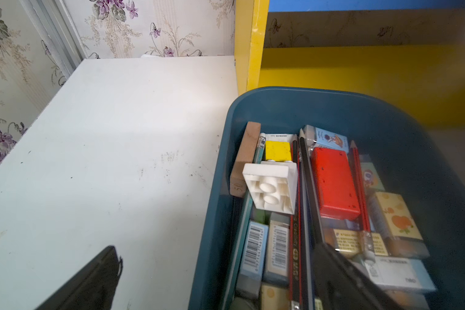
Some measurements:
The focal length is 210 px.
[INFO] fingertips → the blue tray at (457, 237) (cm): 15.5
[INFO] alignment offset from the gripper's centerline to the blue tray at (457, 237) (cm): right: 15.1, down: 2.3
